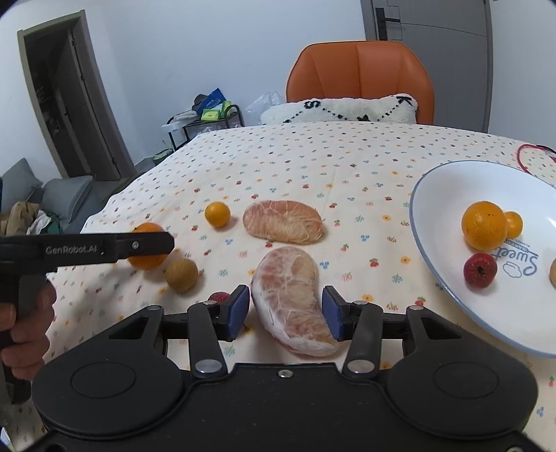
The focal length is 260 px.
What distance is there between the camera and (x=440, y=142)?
0.330 metres

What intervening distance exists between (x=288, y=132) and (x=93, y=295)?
383 millimetres

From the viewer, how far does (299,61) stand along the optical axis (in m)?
0.723

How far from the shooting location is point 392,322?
8.7 cm

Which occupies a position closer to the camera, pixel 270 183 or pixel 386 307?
pixel 386 307

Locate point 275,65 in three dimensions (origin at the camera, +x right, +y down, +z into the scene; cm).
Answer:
(-7.4, -116.0, 158.0)

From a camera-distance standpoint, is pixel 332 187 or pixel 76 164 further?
pixel 76 164

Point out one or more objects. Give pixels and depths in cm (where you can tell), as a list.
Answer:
- peeled pomelo segment (294, 299): 13.1 cm
- red fruit (218, 296)
- white plate (438, 194): 19.0 cm
- small orange (217, 215): 24.0 cm
- brown longan (181, 274): 18.4 cm

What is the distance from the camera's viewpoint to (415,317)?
0.079 m

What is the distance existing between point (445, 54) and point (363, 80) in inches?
41.71

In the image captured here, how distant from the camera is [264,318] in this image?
131 millimetres

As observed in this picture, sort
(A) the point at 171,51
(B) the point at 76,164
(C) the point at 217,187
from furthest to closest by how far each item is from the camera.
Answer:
(B) the point at 76,164 → (A) the point at 171,51 → (C) the point at 217,187

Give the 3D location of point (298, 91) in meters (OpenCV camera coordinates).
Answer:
(0.040, -0.430, 0.732)

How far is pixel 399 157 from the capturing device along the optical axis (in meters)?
0.301

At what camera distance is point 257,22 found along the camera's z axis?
1372mm

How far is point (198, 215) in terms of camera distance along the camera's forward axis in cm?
27.2

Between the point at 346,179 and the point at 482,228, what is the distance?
16.1 centimetres

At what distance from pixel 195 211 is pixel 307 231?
0.462 feet
